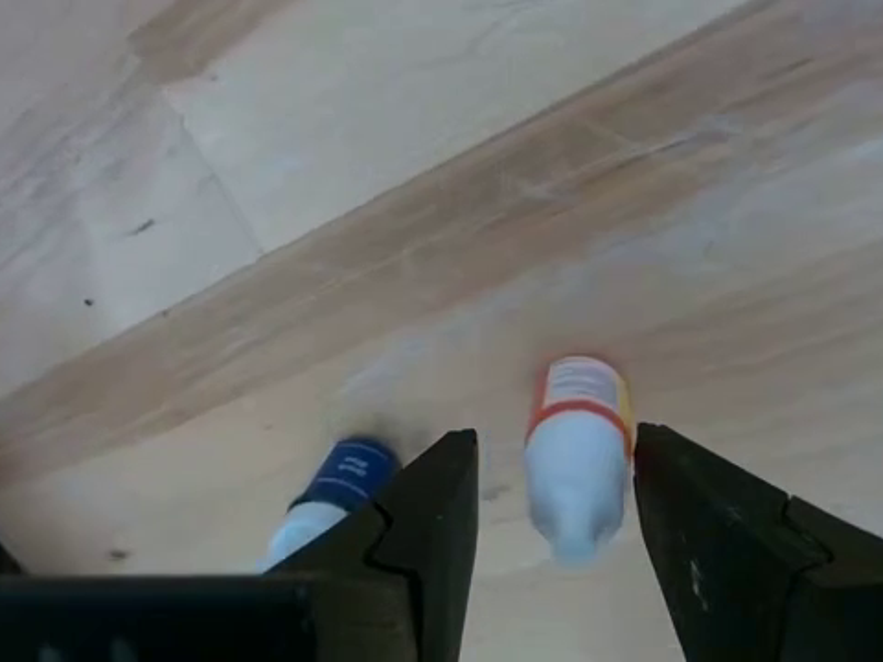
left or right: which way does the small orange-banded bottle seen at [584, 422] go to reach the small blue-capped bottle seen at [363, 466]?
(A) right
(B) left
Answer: B
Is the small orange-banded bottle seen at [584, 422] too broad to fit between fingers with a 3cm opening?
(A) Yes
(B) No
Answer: B
